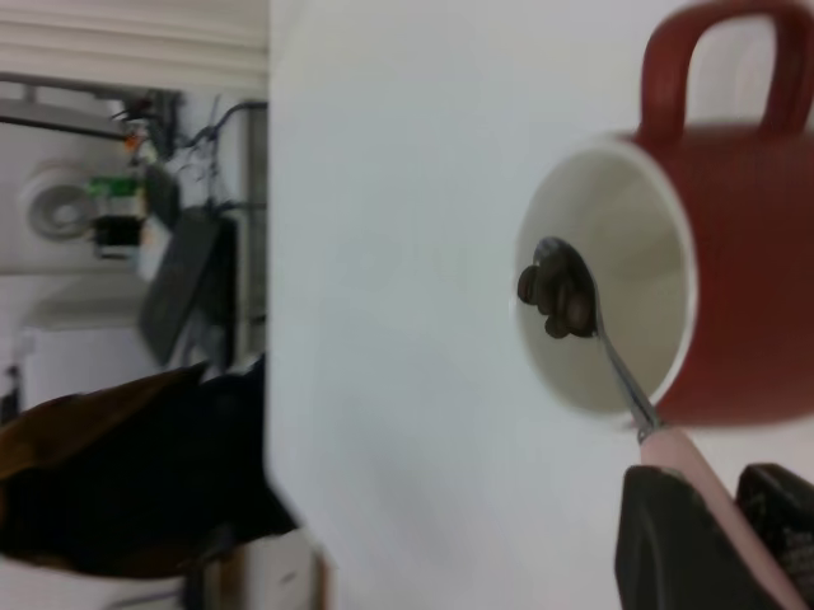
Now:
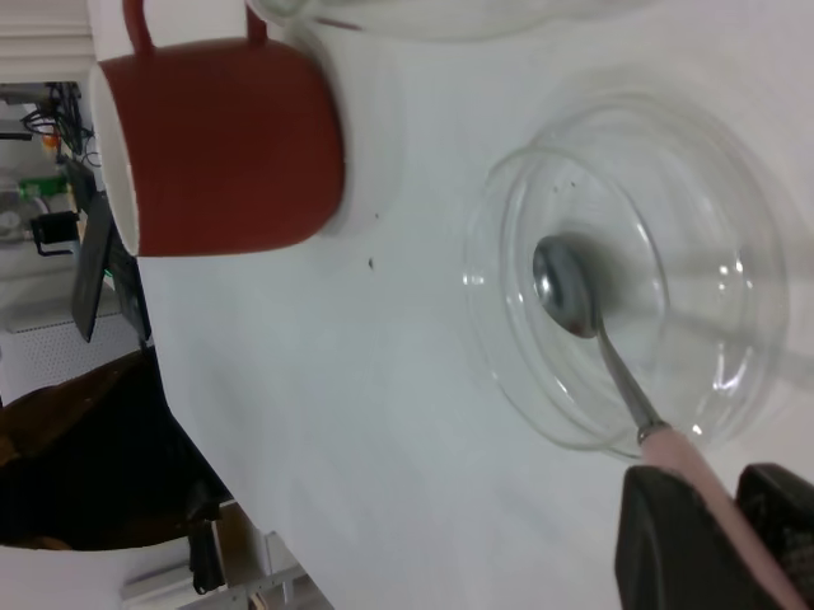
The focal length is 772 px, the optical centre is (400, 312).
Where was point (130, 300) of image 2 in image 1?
[209, 329]
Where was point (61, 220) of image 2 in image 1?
[127, 224]
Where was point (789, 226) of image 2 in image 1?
out of view
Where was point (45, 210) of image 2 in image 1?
[105, 209]
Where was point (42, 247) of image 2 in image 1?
[103, 248]
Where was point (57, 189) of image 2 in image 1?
[128, 192]
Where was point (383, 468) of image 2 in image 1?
out of view
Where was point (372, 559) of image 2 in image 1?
out of view
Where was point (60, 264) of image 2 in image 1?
[107, 265]
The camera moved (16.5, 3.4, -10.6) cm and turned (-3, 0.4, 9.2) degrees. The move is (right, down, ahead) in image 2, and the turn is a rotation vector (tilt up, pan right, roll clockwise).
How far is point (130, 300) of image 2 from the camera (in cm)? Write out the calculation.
Match in image 1: (209, 329)
Lens distortion: small
Corrected for the turn = (209, 329) rotated by (3, -0.4, -9.2) degrees = (205, 320)
Disparity in x = 205 - 130 = 75 px
Pixels from centre = 205 - 400 = -195 px
Depth = (focal length · move right - pixels from centre · move ahead) / disparity = (772 · 16.5 - (-195) · (-10.6)) / 75 = (12738 - 2067) / 75 = 10671 / 75 = 142.3 cm
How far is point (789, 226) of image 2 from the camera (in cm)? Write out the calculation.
Match in image 1: out of view, so can't triangulate
Estimated depth ≈ 15.3 cm
